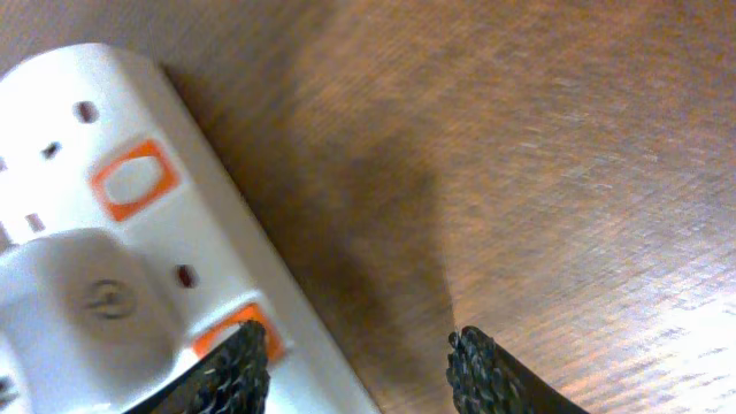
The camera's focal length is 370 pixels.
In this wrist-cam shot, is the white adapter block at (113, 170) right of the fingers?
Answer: no
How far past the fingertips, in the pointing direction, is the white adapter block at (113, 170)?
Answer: Around 2.7 centimeters forward.
